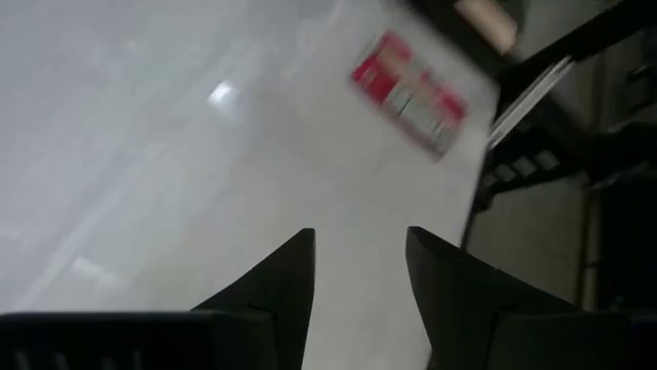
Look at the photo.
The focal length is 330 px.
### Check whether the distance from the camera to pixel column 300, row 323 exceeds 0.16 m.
Nope.

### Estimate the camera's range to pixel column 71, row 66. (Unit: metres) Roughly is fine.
0.28 m.

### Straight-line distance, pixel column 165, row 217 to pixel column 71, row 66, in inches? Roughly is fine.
6 in.

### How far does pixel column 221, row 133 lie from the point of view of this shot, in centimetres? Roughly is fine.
33 cm.

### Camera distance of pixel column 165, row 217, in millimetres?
284 mm.

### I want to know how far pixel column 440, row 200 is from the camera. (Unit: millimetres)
444 mm.

